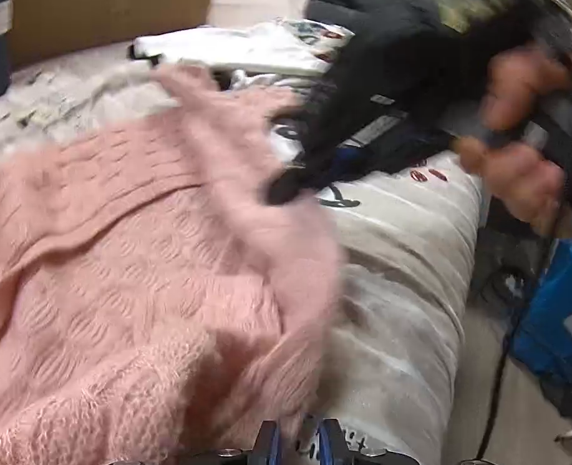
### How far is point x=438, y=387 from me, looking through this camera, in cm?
22.9 centimeters

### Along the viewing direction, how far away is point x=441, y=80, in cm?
19.4 centimeters

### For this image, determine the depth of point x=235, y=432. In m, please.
0.169 meters

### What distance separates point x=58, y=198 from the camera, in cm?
29.7 centimeters

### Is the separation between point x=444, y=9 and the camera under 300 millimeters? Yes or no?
Yes

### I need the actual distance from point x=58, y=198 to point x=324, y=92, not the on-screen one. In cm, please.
20.5 centimeters

